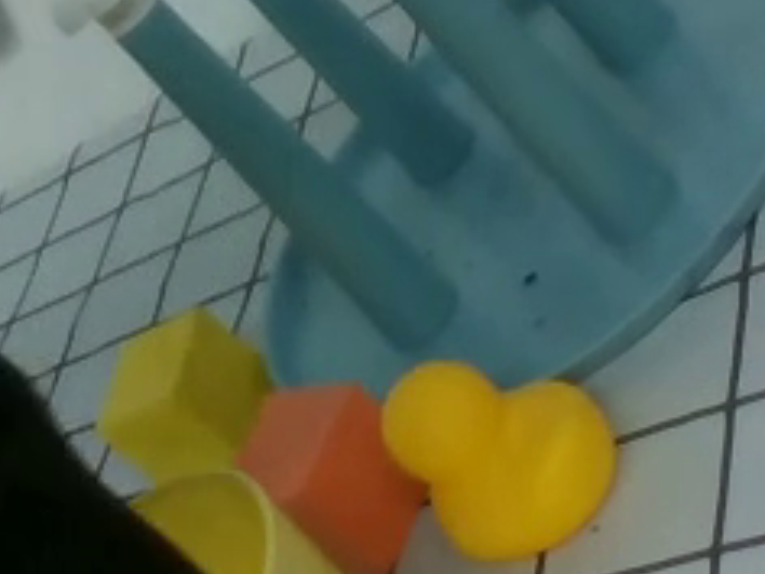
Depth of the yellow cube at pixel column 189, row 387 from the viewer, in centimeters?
45.8 centimeters
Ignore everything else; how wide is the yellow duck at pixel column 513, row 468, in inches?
1.4 inches
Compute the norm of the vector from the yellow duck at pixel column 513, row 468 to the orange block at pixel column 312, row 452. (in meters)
0.045 meters
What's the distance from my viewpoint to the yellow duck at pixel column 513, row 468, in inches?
14.9 inches
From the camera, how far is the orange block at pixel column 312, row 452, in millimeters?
402 millimeters
